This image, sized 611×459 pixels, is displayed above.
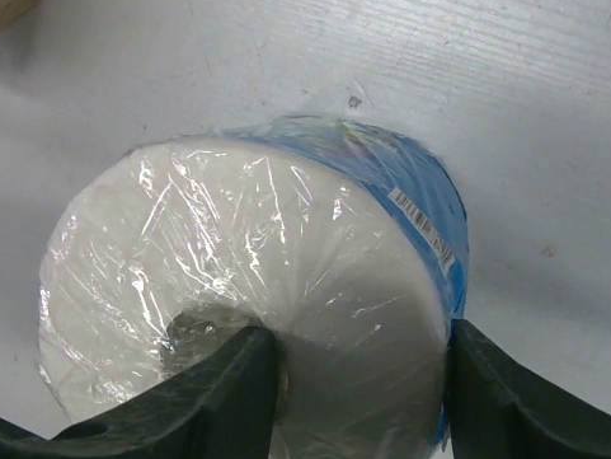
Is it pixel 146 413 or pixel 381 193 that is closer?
pixel 146 413

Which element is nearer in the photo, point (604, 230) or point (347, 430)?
point (347, 430)

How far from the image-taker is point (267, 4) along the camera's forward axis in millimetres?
218

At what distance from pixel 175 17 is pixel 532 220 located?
0.533ft

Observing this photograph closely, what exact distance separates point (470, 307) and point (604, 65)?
0.102m

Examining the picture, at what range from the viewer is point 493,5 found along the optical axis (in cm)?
19.1

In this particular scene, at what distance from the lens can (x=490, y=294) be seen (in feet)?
0.701

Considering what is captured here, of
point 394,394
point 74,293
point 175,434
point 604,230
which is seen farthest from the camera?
point 604,230

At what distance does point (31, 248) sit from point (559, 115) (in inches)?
9.75

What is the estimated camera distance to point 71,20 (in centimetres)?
24.8

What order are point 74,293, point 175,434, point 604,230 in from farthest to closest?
point 604,230 → point 74,293 → point 175,434

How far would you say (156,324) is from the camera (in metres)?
0.141

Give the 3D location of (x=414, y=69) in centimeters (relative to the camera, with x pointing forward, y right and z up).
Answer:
(20.5, 4.1, 5.9)

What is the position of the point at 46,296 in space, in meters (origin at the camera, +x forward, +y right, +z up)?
(0.150, -0.066, -0.018)

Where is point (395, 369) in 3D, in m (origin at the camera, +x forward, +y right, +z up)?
(0.121, 0.020, -0.031)

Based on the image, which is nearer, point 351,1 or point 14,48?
point 351,1

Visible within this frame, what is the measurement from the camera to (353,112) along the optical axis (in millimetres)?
216

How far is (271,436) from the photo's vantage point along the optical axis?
0.135 meters

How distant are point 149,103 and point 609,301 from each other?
0.204m

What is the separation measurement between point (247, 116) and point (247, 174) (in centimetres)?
11.3

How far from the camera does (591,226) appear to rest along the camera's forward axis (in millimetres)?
195

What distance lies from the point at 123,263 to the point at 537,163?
0.146 meters

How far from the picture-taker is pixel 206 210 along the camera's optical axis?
12.9cm
